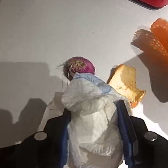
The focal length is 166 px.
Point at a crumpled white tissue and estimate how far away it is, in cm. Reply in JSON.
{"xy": [95, 133], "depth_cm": 9.0}
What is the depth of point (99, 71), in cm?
26.4
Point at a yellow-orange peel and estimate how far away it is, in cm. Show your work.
Pixel: (125, 82)
Edges: (114, 69), (142, 98)
Size in pixels = sqrt((142 - 114)^2 + (98 - 69)^2) = 40 px
Actual size: about 6.2 cm
Depth = focal length * actual size / size in pixels = 166 * 6.2 / 40 = 25.7 cm
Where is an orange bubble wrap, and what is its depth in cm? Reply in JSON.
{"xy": [162, 34], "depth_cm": 25.0}
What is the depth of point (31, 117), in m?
0.22
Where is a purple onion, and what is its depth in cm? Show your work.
Pixel: (78, 65)
Edges: (63, 71), (92, 63)
Size in pixels = sqrt((92 - 63)^2 + (71 - 63)^2) = 30 px
Actual size: about 4.7 cm
Depth = focal length * actual size / size in pixels = 166 * 4.7 / 30 = 26.0 cm
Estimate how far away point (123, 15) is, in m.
0.34
